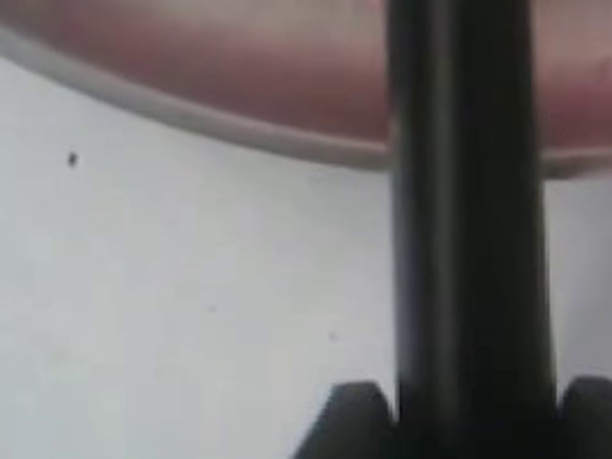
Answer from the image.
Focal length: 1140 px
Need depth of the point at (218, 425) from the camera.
17.4 centimeters
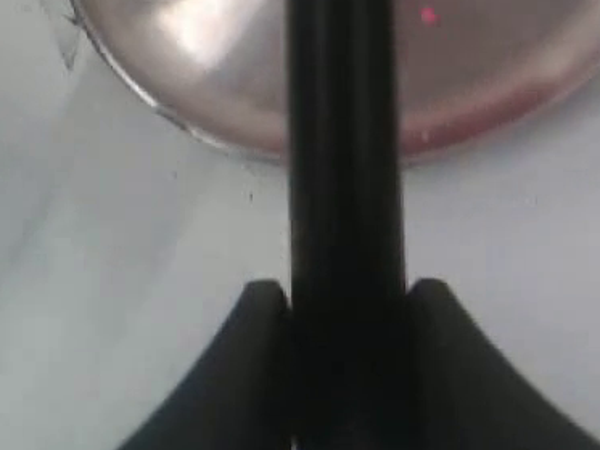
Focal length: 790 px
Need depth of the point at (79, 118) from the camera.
35.4 centimeters
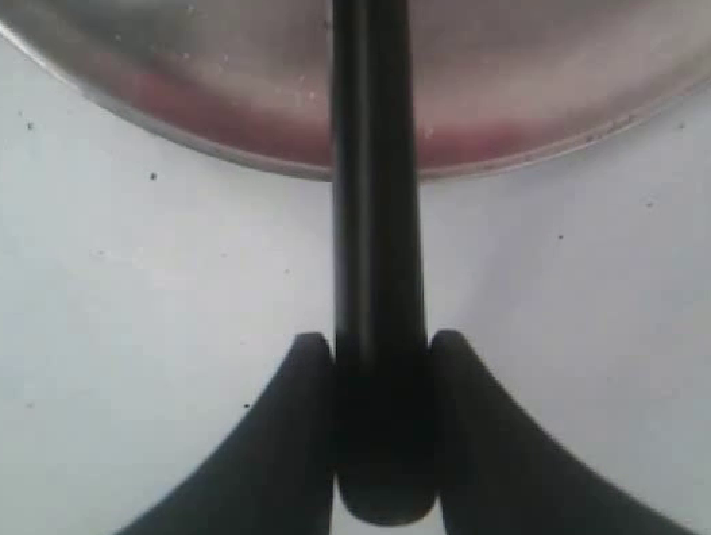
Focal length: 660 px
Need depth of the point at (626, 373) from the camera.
19.2 centimeters
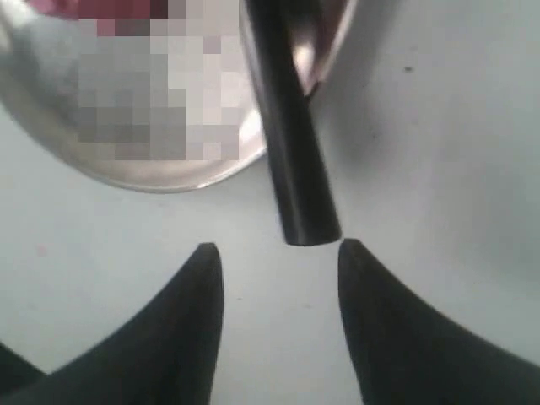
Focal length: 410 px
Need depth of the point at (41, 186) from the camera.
28.6 centimeters
